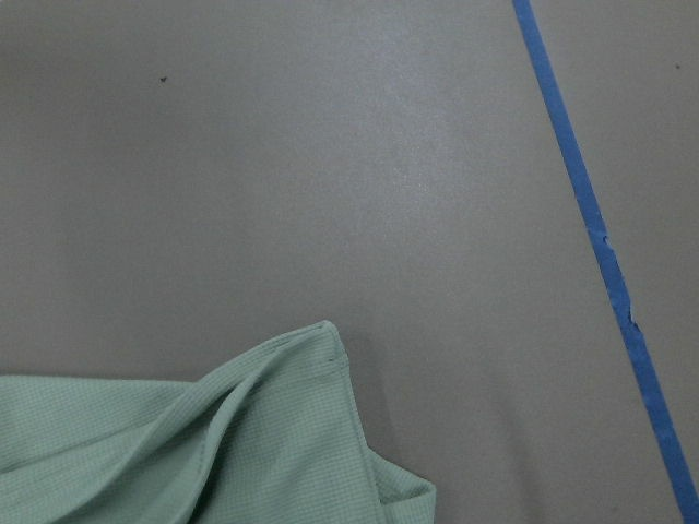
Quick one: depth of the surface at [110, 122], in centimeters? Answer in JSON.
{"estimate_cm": 29.1}
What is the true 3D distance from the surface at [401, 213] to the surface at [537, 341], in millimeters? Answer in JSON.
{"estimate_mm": 95}
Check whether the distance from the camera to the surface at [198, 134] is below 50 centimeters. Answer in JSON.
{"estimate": true}
